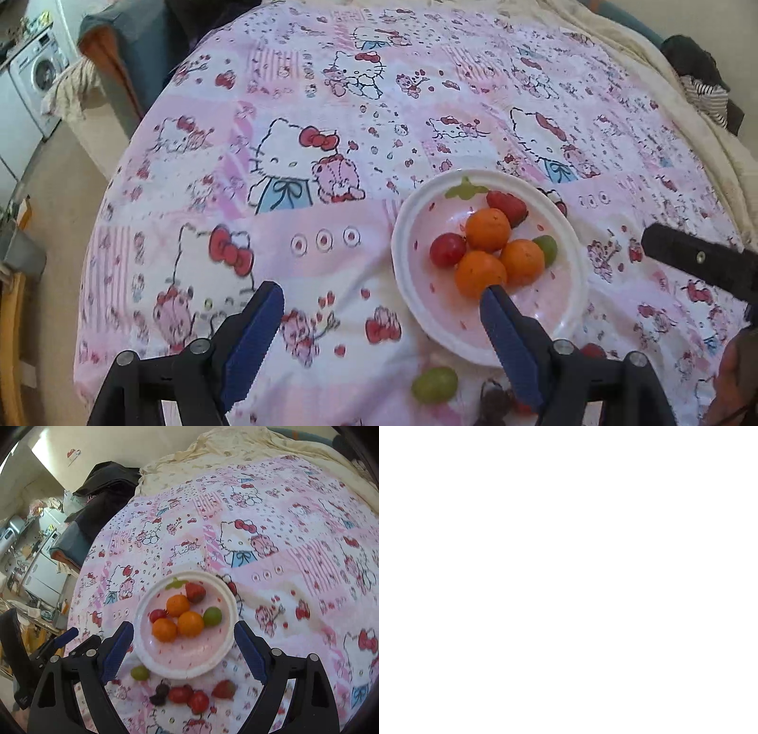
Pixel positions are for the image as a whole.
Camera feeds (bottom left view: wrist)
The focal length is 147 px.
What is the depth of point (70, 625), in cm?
35.2
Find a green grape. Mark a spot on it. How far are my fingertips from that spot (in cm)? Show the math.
Where the fingertips would meet: at (184, 623), depth ≈ 12.9 cm
Green grape: at (212, 616), depth ≈ 22.2 cm
Ahead = object depth - fingertip depth = 22.2 - 12.9 = 9.3 cm
Right of the fingertips ≈ 4.5 cm
Down from the fingertips ≈ 1.5 cm
Distance = sqrt(ahead^2 + right^2 + down^2) = sqrt(9.3^2 + 4.5^2 + 1.5^2) = 10.4 cm
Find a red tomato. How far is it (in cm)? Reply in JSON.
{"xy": [157, 615], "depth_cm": 26.0}
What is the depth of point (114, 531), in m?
0.496
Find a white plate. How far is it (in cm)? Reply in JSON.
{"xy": [227, 597], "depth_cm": 23.1}
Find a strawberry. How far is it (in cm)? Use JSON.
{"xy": [224, 689], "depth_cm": 15.2}
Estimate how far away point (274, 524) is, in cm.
25.3
